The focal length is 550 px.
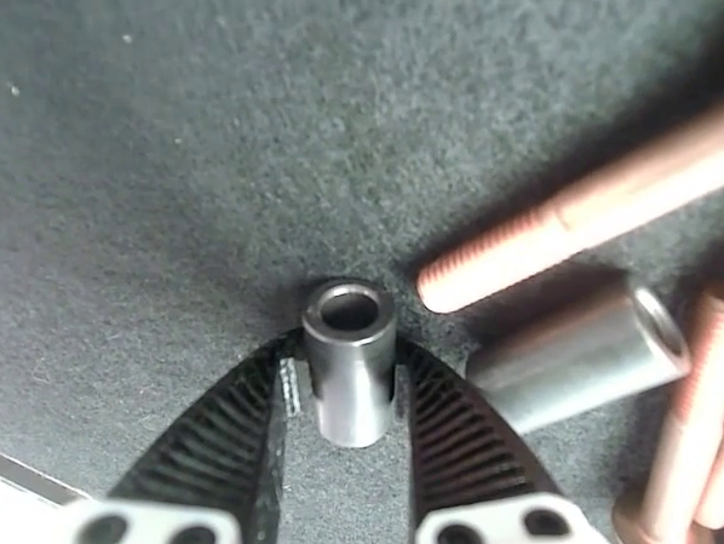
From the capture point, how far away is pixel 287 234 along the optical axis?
0.111 metres

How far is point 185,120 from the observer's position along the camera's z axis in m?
0.098

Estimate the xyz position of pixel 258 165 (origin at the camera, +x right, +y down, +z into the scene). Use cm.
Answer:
(-1.9, -2.0, 10.1)

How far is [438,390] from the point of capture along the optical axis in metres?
0.108

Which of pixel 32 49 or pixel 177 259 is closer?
pixel 32 49

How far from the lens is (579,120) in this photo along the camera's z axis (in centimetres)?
8.8

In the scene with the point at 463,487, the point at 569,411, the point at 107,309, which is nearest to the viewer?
the point at 463,487

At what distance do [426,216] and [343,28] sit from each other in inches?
1.44

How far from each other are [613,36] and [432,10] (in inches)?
1.05

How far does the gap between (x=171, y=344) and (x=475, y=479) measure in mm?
87

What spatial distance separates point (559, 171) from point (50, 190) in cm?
10.2

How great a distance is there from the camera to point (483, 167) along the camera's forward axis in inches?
3.77

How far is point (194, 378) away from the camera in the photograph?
0.489 ft

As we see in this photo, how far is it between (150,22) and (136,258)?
2.08 inches

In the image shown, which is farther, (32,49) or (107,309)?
(107,309)

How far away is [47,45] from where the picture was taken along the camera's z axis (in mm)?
96

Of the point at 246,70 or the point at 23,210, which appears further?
the point at 23,210

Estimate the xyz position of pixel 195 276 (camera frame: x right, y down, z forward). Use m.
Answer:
(-0.037, 0.001, 0.123)

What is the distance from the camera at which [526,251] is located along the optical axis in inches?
3.79

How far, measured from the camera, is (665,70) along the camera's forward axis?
82 millimetres

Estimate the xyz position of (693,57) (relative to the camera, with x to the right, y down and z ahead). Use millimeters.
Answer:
(48, -31, 80)

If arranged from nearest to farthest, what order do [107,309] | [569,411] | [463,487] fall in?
[463,487]
[569,411]
[107,309]
